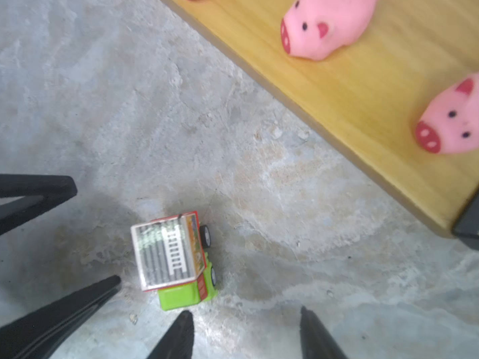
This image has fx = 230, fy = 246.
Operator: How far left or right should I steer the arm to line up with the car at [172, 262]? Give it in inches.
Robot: Left 1.3 in.
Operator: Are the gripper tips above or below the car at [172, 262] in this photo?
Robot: Below.
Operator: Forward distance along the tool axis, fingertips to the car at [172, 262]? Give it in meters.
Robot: Approx. 0.019 m.
